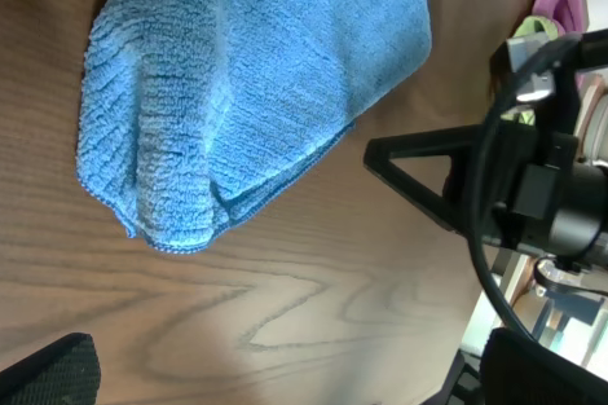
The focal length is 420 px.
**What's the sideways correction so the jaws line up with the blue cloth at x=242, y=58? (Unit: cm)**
Left: 2.1 centimeters

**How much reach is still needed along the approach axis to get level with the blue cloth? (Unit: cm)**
16.7 centimeters

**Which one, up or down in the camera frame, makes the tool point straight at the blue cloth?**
Up

